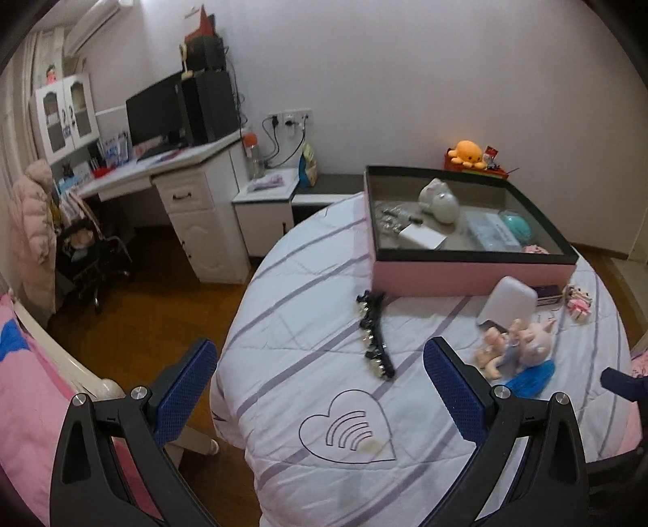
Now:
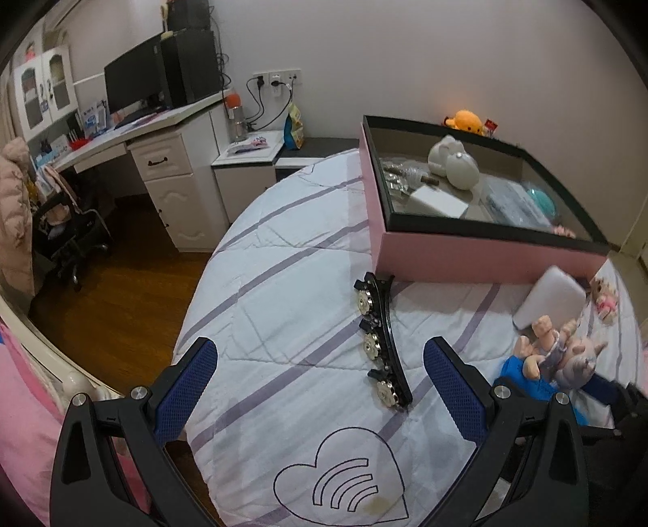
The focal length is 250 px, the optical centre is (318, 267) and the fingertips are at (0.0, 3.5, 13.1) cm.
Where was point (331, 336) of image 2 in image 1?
[340, 332]
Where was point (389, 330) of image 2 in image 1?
[380, 328]
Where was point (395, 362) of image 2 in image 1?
[383, 348]
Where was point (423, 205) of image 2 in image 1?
[408, 240]
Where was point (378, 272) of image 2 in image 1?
[373, 290]
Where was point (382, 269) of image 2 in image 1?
[376, 288]
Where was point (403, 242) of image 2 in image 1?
[392, 268]
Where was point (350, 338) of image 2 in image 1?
[353, 333]
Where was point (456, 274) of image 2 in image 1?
[432, 289]
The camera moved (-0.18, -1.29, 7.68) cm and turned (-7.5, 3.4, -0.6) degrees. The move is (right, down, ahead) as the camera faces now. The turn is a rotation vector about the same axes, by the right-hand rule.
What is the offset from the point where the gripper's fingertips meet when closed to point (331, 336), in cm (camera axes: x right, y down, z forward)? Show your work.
In image 1: (340, 332)
Lens distortion: small
With the camera's turn undone = (340, 332) rotated by (7.5, -3.4, 0.6) degrees = (324, 298)
Shift in y = 298 - 336 = -38 px
Pixels from centre = 298 - 267 = 31 px
Depth = (focal length * move down - pixels from centre * move ahead) / shift = (250 * (-1.29) - 31 * 7.68) / (-38) = (-322.5 - 238.08) / (-38) = -560.58 / (-38) = 14.8 cm
Right of the camera = (x - centre x) * depth / focal length = (331 - 318) * 14.8 / 250 = 0.8 cm
Down from the camera = (y - centre y) * depth / focal length = (336 - 267) * 14.8 / 250 = 4.1 cm
Offset = (right, down, depth) - fingertips = (0.8, 4.1, 14.8) - (0.0, 3.5, 13.1) = (0.8, 0.6, 1.7) cm
If I closed now, would that point be between the fingertips? maybe
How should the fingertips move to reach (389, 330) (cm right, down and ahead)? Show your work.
In image 1: (380, 328)
Lens distortion: small
With the camera's turn undone = (380, 328) rotated by (7.5, -3.4, 0.6) degrees = (363, 294)
Shift in y = 294 - 330 = -36 px
Pixels from centre = 294 - 267 = 27 px
Depth = (focal length * move down - pixels from centre * move ahead) / shift = (250 * (-1.29) - 27 * 7.68) / (-36) = (-322.5 - 207.36) / (-36) = -529.86 / (-36) = 14.7 cm
Right of the camera: about 4.4 cm
Down from the camera: about 4.0 cm
Offset = (right, down, depth) - fingertips = (4.4, 4.0, 14.7) - (0.0, 3.5, 13.1) = (4.4, 0.5, 1.6) cm
If I closed now, would that point be between the fingertips? maybe
